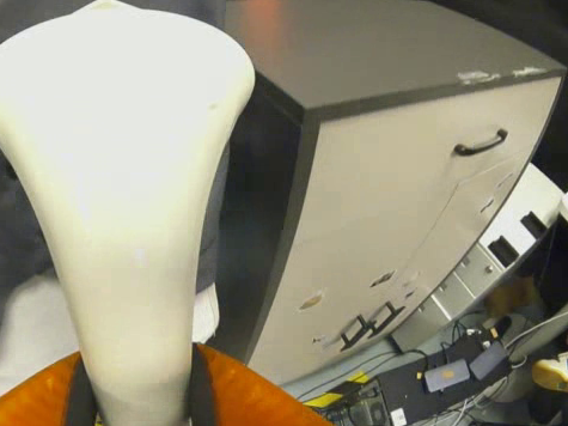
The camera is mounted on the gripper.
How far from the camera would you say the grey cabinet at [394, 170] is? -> Around 36.9 cm.
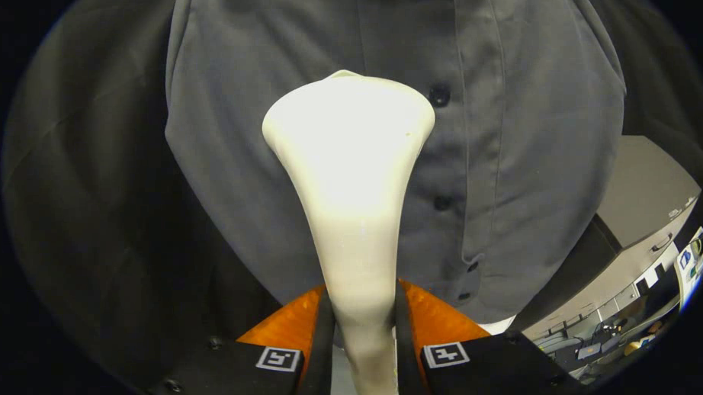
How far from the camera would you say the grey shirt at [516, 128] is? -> Around 17.6 cm.
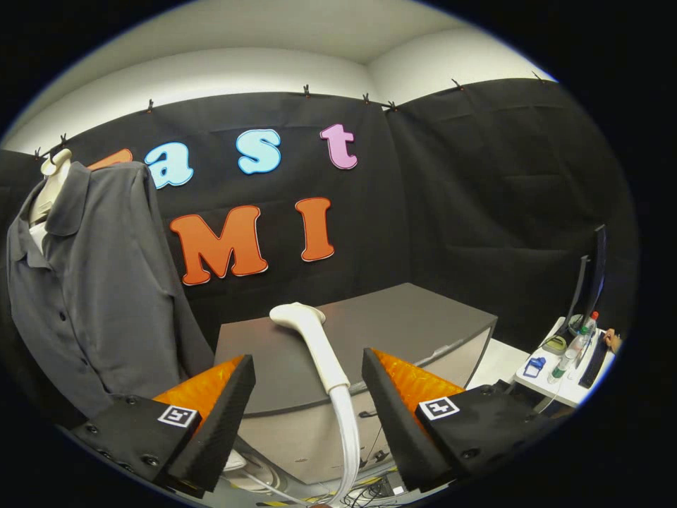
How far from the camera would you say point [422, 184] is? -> Around 122.7 cm.
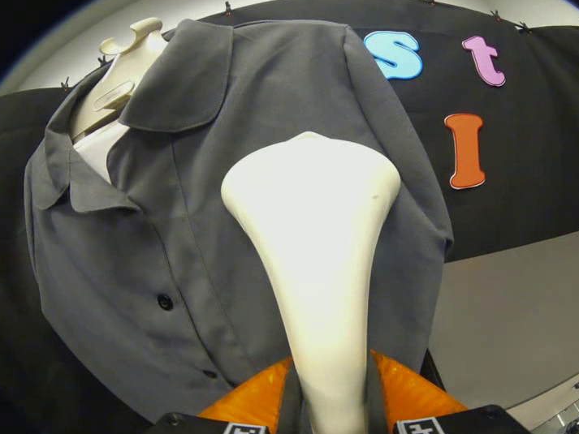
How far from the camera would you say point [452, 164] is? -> Around 83.7 cm.
